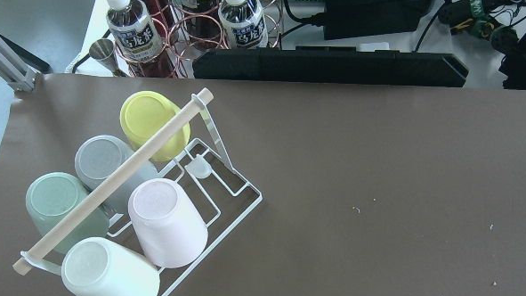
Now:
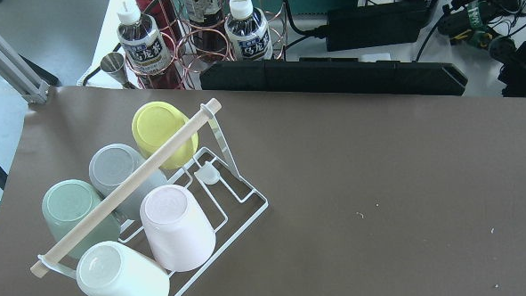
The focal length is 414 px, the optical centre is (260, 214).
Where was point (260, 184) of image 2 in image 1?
[254, 176]
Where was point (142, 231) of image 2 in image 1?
[131, 226]
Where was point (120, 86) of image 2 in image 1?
[110, 74]
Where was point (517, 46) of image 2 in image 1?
[519, 37]
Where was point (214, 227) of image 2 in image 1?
[206, 222]
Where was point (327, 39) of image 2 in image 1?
[324, 27]
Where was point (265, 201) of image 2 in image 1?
[259, 195]
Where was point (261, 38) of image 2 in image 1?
[256, 25]
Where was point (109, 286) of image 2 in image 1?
[96, 284]
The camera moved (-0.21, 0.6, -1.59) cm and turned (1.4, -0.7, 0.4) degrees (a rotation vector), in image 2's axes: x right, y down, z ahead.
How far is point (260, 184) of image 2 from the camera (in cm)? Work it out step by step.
Match in image 1: (254, 176)
Lens distortion: small
With the camera's turn undone = (254, 176) rotated by (-1.4, 0.7, -0.4) degrees = (259, 186)
Parallax in y = 186 - 184 = 2 px, too small to triangulate
Estimated depth ≈ 58.8 cm
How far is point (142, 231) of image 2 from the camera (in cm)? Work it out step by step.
Match in image 1: (131, 226)
Lens distortion: small
With the camera's turn undone = (131, 226) rotated by (-1.4, 0.7, -0.4) degrees = (137, 237)
Parallax in y = 237 - 231 = 6 px, too small to triangulate
Estimated depth ≈ 58.2 cm
